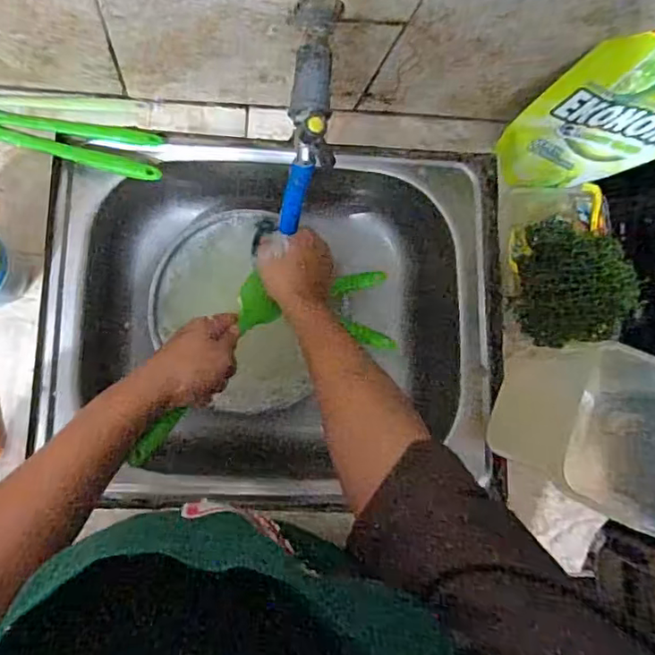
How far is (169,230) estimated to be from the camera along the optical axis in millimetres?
691

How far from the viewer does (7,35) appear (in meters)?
0.429

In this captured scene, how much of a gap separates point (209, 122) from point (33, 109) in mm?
189

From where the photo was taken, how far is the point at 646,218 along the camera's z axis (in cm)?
75.5

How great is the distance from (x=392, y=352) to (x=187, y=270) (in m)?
0.273

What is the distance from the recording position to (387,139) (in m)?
0.633

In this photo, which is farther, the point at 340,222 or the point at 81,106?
the point at 340,222

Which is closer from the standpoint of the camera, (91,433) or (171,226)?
(91,433)

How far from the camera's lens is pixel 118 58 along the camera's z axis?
18.76 inches

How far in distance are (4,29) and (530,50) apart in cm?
45.8

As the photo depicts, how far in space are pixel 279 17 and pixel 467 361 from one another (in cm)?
41.8

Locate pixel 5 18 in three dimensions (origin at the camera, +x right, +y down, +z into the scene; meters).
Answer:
(-0.267, -0.257, 0.405)

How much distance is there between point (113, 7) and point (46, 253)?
0.264m

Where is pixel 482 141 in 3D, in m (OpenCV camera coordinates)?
(0.172, -0.214, 0.643)

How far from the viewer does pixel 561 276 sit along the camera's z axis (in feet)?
1.914

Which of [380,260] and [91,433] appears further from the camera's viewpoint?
[380,260]

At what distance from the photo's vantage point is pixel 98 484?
16.23 inches

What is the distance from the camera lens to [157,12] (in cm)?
41.0

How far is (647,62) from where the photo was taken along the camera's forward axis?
493mm

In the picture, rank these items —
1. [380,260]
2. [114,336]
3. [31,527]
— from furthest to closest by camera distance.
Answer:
[380,260] > [114,336] > [31,527]

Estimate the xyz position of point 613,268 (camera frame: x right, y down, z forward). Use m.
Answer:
(0.275, -0.062, 0.588)

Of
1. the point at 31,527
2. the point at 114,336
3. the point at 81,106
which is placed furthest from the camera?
the point at 114,336

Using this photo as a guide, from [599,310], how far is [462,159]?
0.216 m
